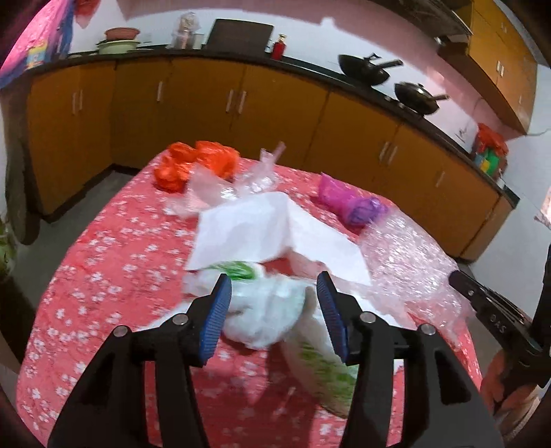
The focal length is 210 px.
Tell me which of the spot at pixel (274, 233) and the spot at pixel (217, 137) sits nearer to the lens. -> spot at pixel (274, 233)
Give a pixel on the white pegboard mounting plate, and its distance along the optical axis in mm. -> white pegboard mounting plate not visible
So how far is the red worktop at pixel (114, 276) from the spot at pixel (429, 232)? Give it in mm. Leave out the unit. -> 1613
